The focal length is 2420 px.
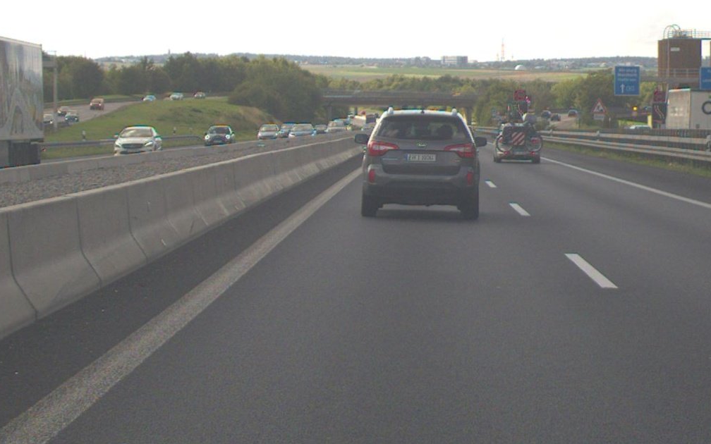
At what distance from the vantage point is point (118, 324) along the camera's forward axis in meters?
17.6

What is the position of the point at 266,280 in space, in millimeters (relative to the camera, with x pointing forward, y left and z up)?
(22601, 831, -538)

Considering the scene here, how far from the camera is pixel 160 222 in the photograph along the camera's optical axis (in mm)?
25569

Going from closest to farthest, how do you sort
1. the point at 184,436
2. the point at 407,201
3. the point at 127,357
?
1. the point at 184,436
2. the point at 127,357
3. the point at 407,201

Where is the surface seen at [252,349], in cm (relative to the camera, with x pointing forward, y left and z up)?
(1596, 67, -83)

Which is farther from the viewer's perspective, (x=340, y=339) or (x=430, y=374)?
(x=340, y=339)

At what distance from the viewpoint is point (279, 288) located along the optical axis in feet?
70.4

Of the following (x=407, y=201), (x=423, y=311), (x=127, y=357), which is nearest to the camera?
(x=127, y=357)

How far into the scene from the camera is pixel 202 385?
13.9m

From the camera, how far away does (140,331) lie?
56.3 feet

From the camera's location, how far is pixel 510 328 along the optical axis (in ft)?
58.4

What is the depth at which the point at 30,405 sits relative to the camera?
12.8 meters

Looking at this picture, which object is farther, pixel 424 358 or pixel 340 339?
pixel 340 339

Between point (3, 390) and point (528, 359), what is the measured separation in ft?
12.7

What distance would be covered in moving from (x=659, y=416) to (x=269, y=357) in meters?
3.71

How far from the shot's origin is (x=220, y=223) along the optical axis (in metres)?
30.6

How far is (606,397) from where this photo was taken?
1356 cm

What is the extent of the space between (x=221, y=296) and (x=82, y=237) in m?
1.26

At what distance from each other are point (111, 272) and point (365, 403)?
27.5 ft

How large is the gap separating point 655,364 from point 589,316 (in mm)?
3758

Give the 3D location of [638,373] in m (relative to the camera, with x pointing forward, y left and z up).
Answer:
(14.74, -1.73, -0.92)

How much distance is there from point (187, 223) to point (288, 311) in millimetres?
8888
